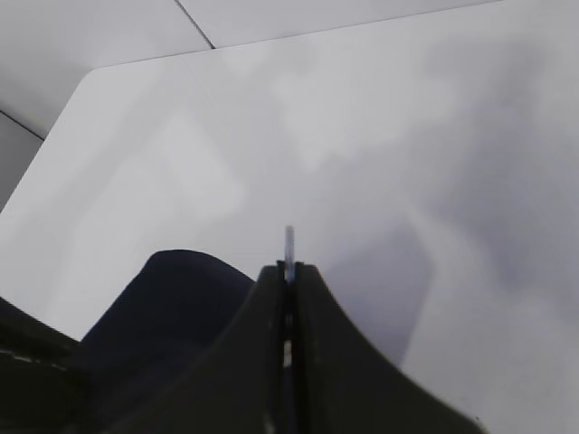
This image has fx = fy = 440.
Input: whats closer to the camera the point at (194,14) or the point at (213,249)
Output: point at (213,249)
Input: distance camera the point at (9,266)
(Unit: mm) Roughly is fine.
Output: 580
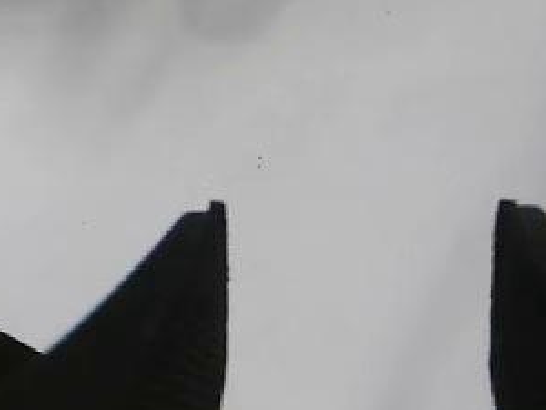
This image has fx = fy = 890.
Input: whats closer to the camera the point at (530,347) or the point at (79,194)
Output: point at (530,347)
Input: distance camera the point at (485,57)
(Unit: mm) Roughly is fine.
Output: 304
